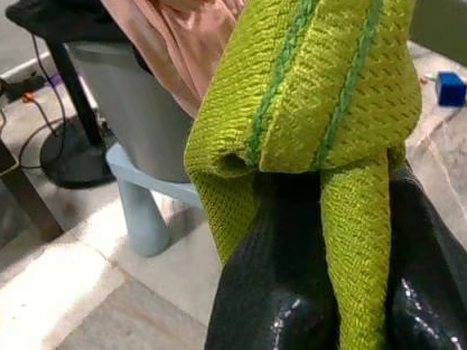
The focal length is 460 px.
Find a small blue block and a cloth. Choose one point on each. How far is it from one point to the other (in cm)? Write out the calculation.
Small blue block: pixel (458, 88), depth ≈ 131.4 cm
Cloth: pixel (314, 93), depth ≈ 6.0 cm
Offset in the image plane ≈ 47.4 cm
Depth offset = 131.4 - 6.0 = 125.4 cm
Straight-line distance = √(offset in the image plane² + depth offset²) = √(47.4² + 125.4²) = 134.1 cm
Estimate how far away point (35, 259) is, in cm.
101.2
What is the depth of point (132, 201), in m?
0.909
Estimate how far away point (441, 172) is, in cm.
117.3
